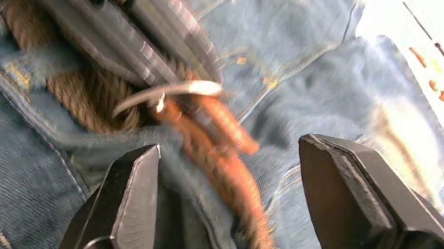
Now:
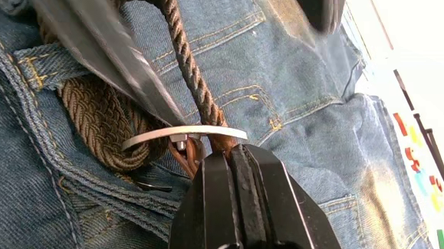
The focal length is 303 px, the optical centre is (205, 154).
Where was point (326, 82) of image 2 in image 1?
[319, 30]
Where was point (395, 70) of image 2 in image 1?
[403, 2]
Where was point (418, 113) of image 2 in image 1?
[437, 43]
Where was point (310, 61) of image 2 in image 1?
[297, 13]
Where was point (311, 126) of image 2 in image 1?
[310, 77]
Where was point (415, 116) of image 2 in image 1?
[436, 45]
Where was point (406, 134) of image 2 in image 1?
[425, 67]
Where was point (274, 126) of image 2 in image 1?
[269, 85]
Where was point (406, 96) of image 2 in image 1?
[422, 27]
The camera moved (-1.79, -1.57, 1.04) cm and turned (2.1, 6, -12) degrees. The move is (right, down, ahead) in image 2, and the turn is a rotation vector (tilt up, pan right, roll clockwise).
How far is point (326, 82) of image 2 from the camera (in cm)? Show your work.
In image 1: (319, 30)
Lens distortion: small
Without the rotation = (319, 30) rotated by (-2.1, -6, 12) degrees = (304, 69)
Shift in x = 304 - 326 = -22 px
Pixels from centre = 304 - 205 = 99 px
Depth = (focal length * move right - pixels from centre * move ahead) / shift = (303 * (-1.79) - 99 * 1.04) / (-22) = (-542.37 - 102.96) / (-22) = -645.33 / (-22) = 29.3 cm
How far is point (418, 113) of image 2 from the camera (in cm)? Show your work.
In image 1: (437, 43)
Lens distortion: too large to triangulate
Depth by eye ~ 58.2 cm
